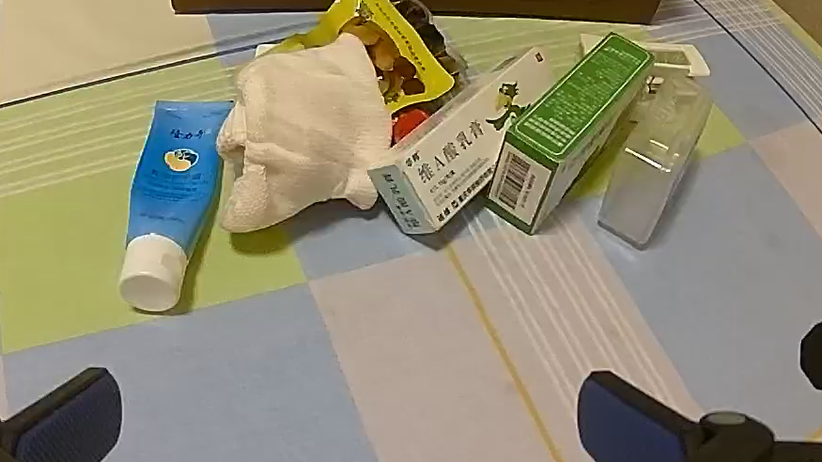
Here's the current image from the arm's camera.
If you trim the photo inward from its right edge, which gets cut off first, the yellow snack pack at (384, 38) or the blue tube at (173, 202)?
(A) the yellow snack pack
(B) the blue tube
Answer: A
If this photo were printed on thin paper and viewed through the back against a light, would the yellow snack pack at (384, 38) appear to the left or right of the blue tube at (173, 202)?
(A) left
(B) right
Answer: A
